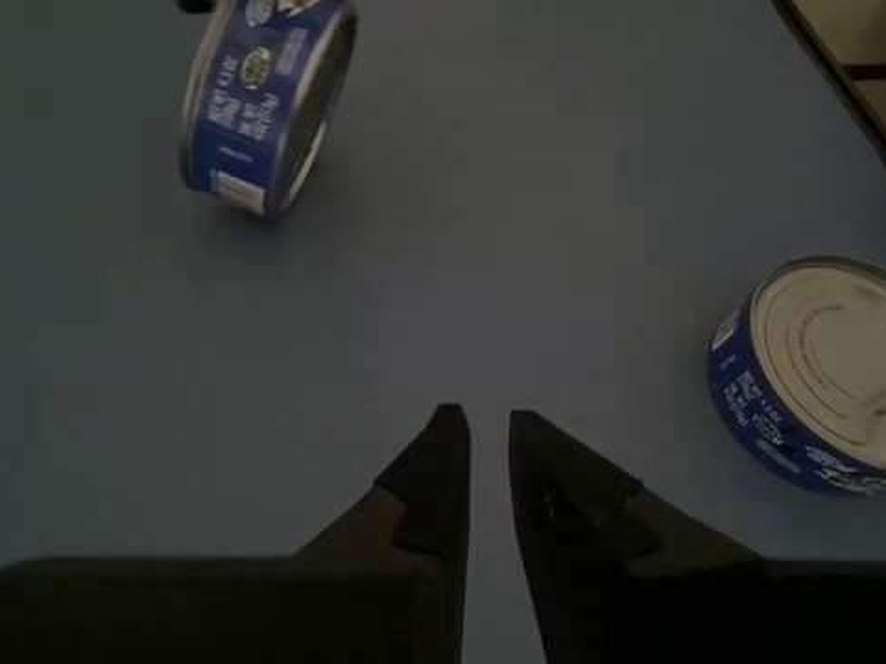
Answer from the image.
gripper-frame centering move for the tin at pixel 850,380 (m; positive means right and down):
[0.13, 0.03]
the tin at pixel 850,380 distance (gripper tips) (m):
0.16
